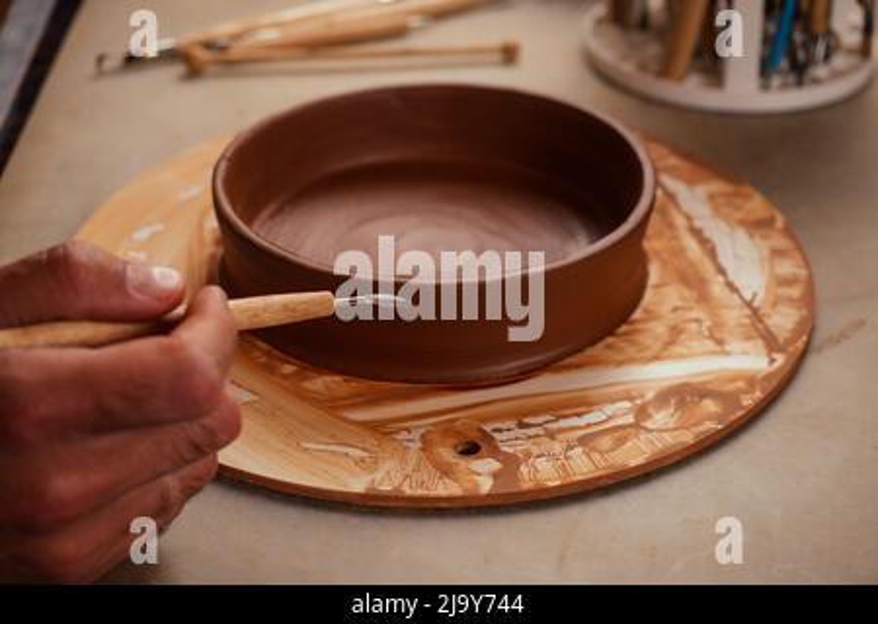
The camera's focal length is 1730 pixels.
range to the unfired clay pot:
74 centimetres
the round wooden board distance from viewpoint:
64 centimetres
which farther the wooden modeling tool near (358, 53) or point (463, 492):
the wooden modeling tool near (358, 53)
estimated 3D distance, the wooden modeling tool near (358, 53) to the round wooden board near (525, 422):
34 centimetres
